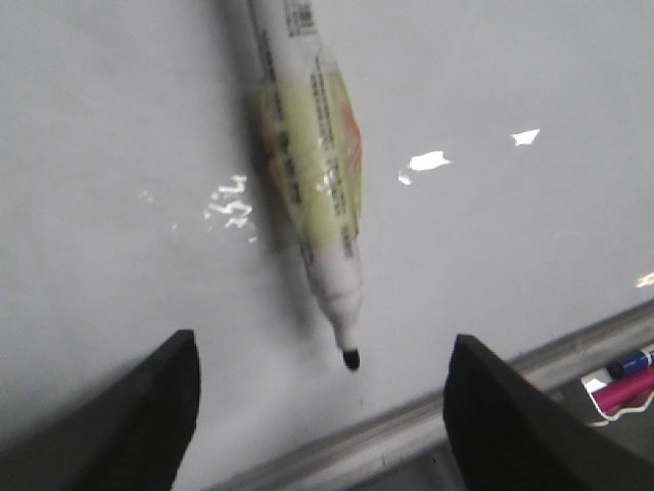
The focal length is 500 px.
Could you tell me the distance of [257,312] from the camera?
0.535 feet

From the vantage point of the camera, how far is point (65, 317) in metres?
0.140

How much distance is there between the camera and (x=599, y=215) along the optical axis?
8.86 inches

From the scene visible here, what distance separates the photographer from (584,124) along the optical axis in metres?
0.214

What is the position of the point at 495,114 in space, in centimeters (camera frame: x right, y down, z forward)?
(6.4, -4.2, 19.3)

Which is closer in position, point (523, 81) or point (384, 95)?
point (384, 95)

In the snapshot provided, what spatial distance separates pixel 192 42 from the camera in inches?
5.67

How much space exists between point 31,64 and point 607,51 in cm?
21.3

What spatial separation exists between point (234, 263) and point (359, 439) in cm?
8.1

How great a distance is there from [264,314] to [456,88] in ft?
0.346

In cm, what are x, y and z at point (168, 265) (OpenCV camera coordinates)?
(-4.7, 1.2, 15.0)

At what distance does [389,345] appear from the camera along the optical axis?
187 mm

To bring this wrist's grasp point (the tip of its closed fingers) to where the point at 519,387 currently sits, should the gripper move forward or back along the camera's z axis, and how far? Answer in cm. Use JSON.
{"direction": "back", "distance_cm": 2.5}

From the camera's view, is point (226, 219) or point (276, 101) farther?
point (226, 219)

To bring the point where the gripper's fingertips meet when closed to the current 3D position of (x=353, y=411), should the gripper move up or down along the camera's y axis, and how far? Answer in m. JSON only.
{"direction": "down", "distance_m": 0.034}

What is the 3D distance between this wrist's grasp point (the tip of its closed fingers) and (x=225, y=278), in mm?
54

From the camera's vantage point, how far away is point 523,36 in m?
0.194

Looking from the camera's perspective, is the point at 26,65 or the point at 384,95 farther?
the point at 384,95

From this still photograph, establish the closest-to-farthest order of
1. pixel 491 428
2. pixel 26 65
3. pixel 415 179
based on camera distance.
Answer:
pixel 491 428 → pixel 26 65 → pixel 415 179

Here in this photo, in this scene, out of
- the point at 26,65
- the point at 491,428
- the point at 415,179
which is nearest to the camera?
the point at 491,428

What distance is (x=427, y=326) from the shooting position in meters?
0.193

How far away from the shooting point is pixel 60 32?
0.131 m

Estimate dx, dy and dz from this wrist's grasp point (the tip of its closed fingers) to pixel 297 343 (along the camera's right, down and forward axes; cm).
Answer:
(-1.0, 0.7, 5.5)

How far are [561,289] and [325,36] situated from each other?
0.148 meters

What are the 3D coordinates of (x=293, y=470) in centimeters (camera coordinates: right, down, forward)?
(-1.2, 8.3, 17.3)

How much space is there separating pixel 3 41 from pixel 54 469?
0.358 feet
